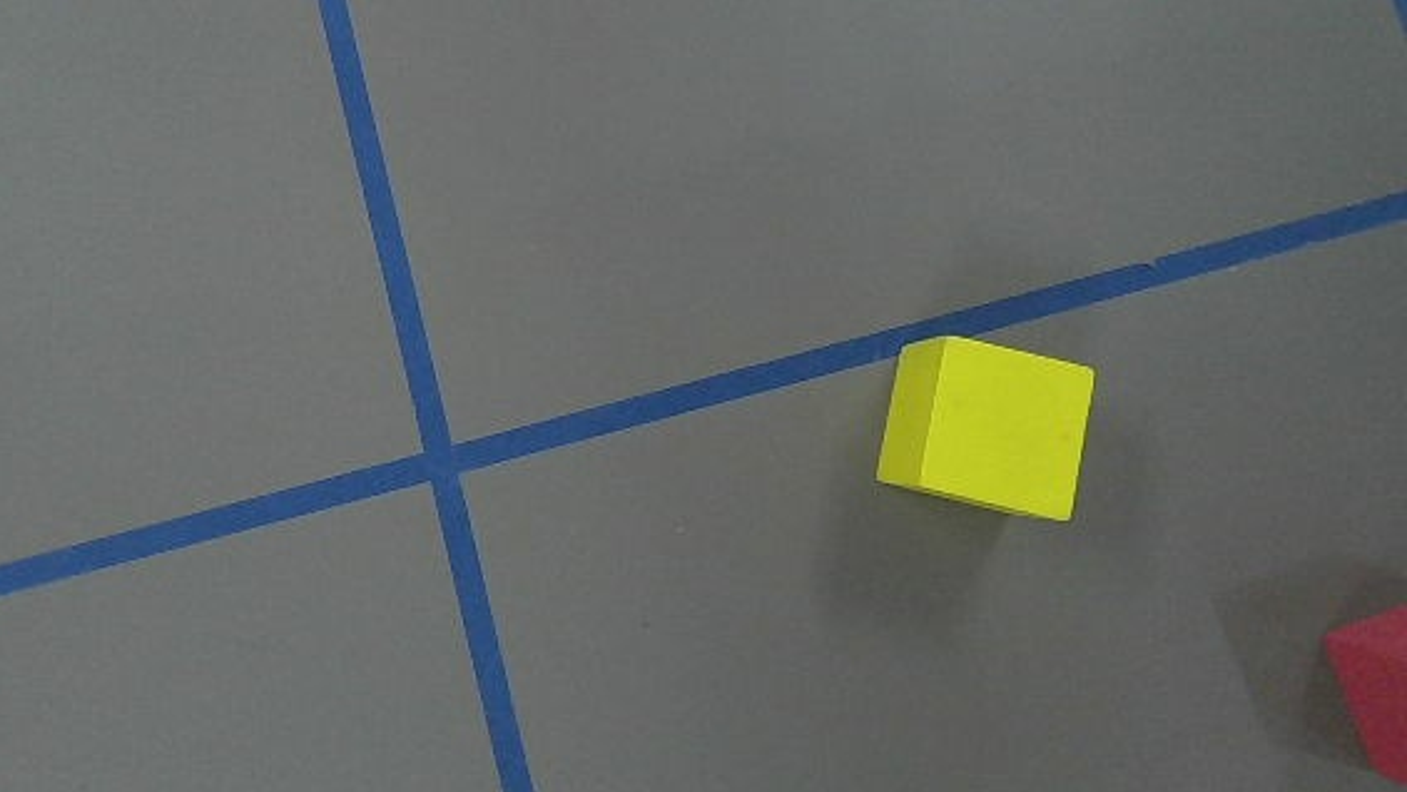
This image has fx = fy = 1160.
Input: If you extend the line from the red block near x=1370, y=683 through the yellow block near x=987, y=429 beyond the yellow block near x=987, y=429, does it keep heading right or left horizontally?
Output: Left
Input: If you convert top-origin pixel y to y-up coordinates using y' = height - y, which has the larger y', the red block near x=1370, y=683 or the yellow block near x=987, y=429?
Output: The yellow block
Input: Is it accurate to tell a viewer of this photo that the red block near x=1370, y=683 sits on the left side of the yellow block near x=987, y=429?
Output: No
